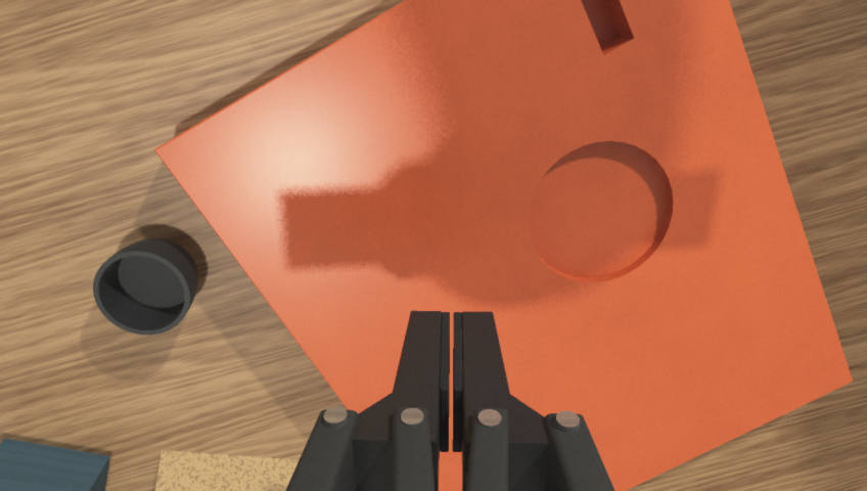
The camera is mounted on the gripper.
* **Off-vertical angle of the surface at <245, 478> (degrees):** 62 deg
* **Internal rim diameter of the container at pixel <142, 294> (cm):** 2.8 cm
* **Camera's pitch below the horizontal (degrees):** 69 deg
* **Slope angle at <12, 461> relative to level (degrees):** 90 deg
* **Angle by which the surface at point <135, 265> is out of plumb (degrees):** 90 deg
